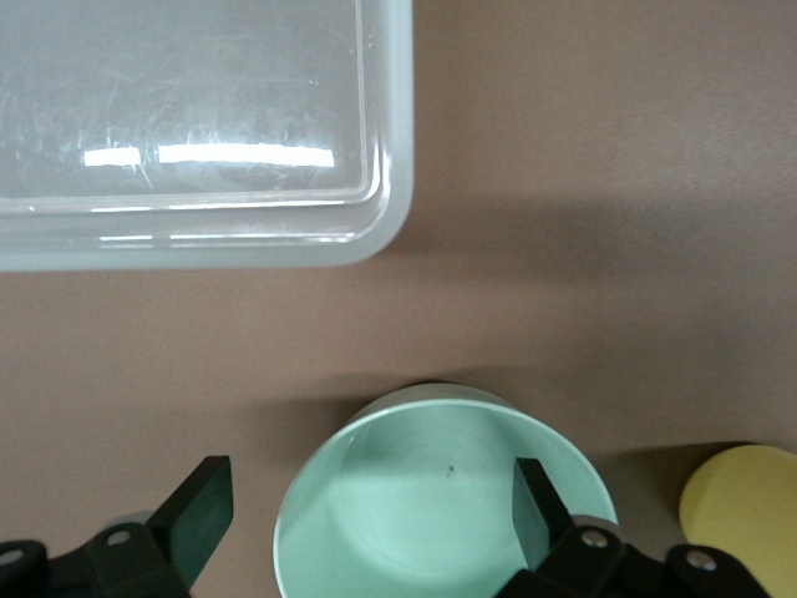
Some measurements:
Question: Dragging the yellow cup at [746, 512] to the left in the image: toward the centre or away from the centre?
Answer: toward the centre

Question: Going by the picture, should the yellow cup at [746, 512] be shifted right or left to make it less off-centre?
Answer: left

